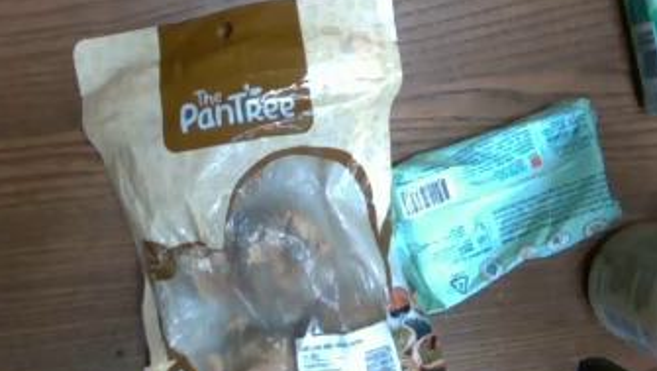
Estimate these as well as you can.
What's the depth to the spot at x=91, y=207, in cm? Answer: I'd say 31.1 centimeters.
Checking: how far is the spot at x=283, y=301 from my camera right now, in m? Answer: 0.304 meters, roughly.
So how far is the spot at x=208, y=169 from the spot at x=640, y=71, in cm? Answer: I get 24.0 centimeters.
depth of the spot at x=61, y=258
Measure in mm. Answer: The spot at x=61, y=258 sits about 311 millimeters away.
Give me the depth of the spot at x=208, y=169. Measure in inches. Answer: Maybe 11.3 inches.
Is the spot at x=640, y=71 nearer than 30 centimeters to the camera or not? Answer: No.
